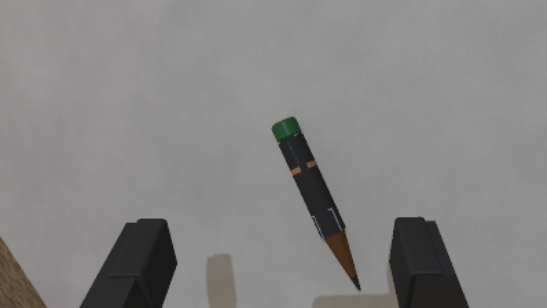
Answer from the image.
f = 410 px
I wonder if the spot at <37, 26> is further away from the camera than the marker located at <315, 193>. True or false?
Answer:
True.
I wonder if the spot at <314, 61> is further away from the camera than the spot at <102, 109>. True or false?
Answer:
False.
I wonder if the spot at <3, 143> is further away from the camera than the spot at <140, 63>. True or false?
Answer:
True.
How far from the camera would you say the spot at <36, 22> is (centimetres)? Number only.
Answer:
26.0
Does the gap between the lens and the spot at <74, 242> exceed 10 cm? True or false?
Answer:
True.
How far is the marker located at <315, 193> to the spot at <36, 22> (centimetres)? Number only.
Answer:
20.0
